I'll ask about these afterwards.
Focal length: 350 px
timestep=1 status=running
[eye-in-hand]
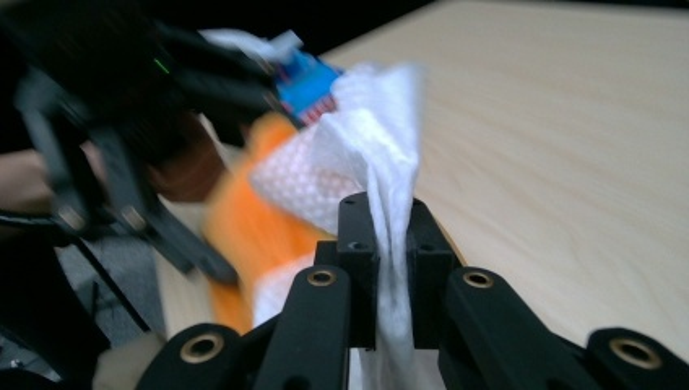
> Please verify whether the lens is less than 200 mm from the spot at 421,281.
Yes
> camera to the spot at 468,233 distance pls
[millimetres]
244
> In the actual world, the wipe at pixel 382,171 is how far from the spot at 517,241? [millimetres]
173
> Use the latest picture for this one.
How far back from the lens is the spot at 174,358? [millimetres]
51
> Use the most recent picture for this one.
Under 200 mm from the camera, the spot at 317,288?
Yes
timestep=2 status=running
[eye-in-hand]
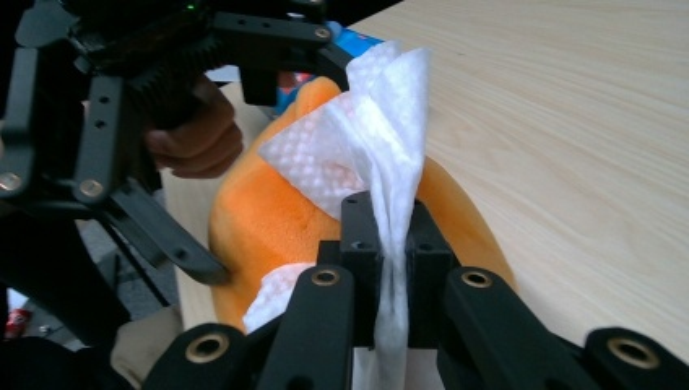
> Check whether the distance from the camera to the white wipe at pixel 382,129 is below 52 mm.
No
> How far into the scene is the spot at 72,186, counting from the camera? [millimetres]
120
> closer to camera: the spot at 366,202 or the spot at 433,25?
spot at 366,202
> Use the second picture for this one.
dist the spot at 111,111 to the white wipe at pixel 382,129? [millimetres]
97
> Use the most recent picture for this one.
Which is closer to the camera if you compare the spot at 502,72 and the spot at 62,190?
spot at 62,190
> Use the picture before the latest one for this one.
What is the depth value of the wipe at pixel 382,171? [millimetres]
95
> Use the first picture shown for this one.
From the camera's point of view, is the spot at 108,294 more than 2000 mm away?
No
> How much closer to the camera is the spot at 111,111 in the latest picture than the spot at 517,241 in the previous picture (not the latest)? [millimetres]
104
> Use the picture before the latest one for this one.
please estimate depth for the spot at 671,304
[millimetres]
178
